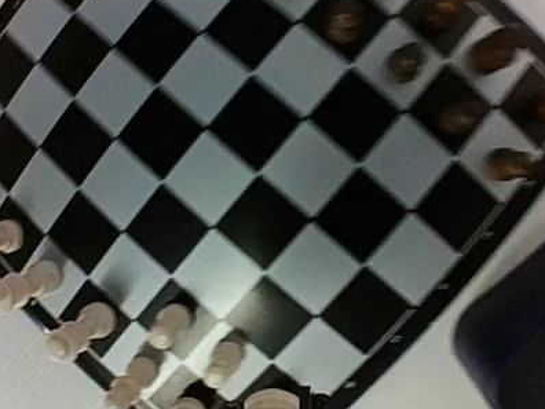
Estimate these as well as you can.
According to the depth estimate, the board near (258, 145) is 211 mm from the camera.
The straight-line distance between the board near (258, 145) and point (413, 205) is 75 mm.
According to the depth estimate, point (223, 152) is 212 mm from the camera.
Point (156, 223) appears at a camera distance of 218 mm.
